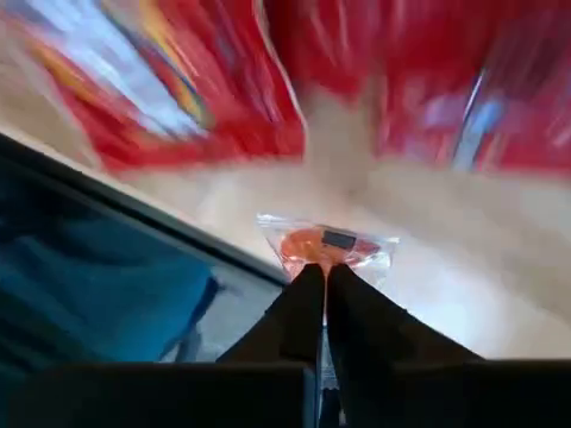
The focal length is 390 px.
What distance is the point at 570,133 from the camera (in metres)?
0.09

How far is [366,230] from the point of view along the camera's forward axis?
5.52 inches

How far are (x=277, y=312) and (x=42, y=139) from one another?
0.369 ft

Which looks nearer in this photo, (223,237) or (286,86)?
(286,86)

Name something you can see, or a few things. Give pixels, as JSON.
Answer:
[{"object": "small clear-wrapped orange candy", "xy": [325, 243]}]

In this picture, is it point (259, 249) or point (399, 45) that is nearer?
point (399, 45)

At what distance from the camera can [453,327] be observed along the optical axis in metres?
0.18

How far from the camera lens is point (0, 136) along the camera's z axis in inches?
5.44

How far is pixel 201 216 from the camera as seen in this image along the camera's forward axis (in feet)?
0.49

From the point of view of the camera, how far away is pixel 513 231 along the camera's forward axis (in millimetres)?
129

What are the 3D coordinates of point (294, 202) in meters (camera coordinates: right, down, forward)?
(0.003, -0.004, 0.135)

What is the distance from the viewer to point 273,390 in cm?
3.5

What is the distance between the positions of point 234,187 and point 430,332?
0.09m

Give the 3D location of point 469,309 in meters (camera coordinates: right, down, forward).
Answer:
(0.080, 0.042, 0.167)

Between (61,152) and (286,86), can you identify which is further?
(61,152)

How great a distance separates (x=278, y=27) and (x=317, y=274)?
59mm

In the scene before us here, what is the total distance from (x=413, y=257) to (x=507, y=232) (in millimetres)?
34

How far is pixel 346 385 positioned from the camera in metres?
0.08
